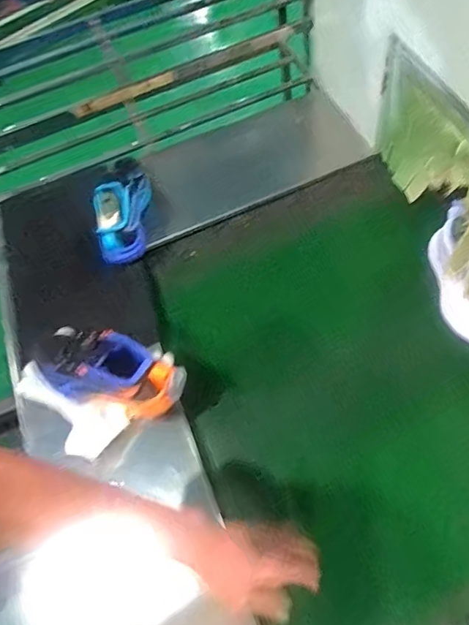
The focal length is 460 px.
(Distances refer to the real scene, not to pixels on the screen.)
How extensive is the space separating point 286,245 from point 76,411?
498 mm

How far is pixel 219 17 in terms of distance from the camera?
3.567ft

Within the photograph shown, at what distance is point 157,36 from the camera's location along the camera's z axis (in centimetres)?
107.7

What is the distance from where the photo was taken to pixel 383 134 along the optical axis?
870mm

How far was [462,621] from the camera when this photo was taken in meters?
0.592

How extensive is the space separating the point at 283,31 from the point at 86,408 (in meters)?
0.916

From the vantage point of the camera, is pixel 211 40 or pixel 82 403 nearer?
pixel 82 403

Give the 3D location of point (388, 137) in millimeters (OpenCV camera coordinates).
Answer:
(294, -335, 843)

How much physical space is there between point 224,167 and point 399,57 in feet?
1.390

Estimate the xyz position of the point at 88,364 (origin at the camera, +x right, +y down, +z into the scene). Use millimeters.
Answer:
(-192, 67, 653)

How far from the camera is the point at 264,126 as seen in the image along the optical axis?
101.3 cm

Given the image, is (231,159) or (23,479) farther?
(231,159)

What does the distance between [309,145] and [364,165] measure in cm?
13.2

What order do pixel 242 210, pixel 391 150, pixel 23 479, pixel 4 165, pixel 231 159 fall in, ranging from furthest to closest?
pixel 4 165, pixel 231 159, pixel 242 210, pixel 391 150, pixel 23 479

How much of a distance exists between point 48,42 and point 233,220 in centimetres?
59.6

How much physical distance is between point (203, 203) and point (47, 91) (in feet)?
1.385

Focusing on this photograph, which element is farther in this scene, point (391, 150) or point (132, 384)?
point (391, 150)

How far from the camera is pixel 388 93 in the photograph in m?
0.776

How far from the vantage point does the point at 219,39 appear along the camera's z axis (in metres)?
1.096

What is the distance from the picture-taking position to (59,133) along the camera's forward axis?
1.229 m

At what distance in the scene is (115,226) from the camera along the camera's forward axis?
0.804m

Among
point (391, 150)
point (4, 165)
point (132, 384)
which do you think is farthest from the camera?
point (4, 165)

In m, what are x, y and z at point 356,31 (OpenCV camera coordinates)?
(0.283, -0.655, 1.014)
